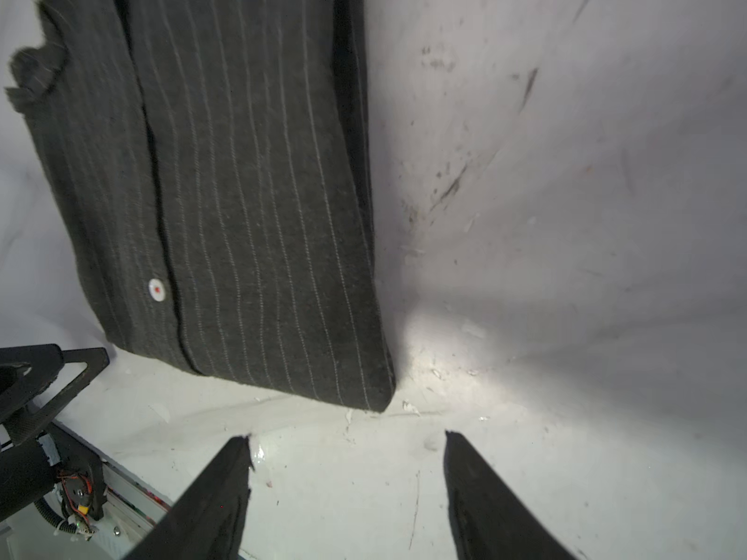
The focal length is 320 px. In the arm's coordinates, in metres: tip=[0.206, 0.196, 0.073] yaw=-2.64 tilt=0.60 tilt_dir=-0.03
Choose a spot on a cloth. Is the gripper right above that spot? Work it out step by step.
Cloth: at (229, 194)
Going straight down, the gripper lands at: (395, 382)
Offset right in the image ≈ -0.063 m
Offset up in the image ≈ 0.073 m
Image right, in the arm's axes = (cos(yaw), sin(yaw)) = (cos(-2.64), sin(-2.64)) = (-0.877, -0.481)
Image up, in the arm's axes = (-sin(yaw), cos(yaw)) = (0.481, -0.877)
Move = offset right × image right + offset up × image up = -0.063 × (-0.877, -0.481) + 0.073 × (0.481, -0.877) = (0.090, -0.034) m
Goal = tip + move = (0.206, 0.196) + (0.090, -0.034) = (0.296, 0.162) m
Distance to move = √(0.090² + (-0.034)²) = 0.096 m
Lined up (within 0.02 m)? 0.096 ≥ 0.02, so no
